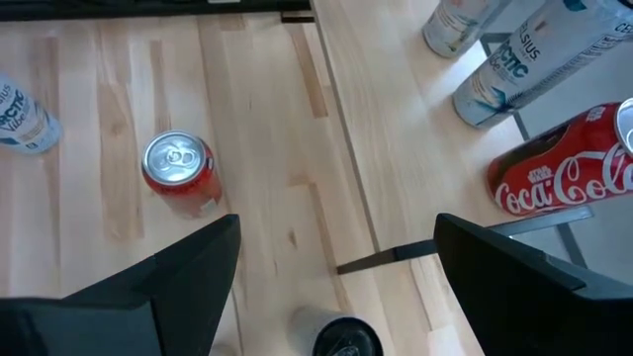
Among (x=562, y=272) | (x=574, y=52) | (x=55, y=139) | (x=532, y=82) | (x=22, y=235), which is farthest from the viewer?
(x=55, y=139)

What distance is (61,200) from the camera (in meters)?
0.371

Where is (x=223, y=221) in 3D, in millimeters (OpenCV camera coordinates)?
(-28, 14, 99)

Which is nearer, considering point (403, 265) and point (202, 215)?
point (202, 215)

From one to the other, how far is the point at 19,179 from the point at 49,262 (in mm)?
107

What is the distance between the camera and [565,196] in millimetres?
244

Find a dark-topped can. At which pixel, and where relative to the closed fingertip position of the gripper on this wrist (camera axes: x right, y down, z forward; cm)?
(336, 335), offset (0.6, 10.1, 12.8)

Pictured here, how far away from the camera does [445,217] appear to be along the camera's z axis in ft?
0.338

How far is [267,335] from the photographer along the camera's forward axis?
1.204 feet

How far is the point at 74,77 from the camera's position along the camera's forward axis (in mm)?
423

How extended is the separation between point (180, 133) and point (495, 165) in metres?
0.297

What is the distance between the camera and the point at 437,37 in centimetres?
34.4

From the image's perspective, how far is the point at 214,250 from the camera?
8.4cm

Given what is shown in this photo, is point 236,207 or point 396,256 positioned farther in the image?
point 236,207

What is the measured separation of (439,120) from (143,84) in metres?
0.385

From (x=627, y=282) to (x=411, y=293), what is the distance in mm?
1674

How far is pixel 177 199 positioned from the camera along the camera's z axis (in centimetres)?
30.4

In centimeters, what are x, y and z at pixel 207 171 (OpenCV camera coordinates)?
(-10.0, -0.3, 30.0)
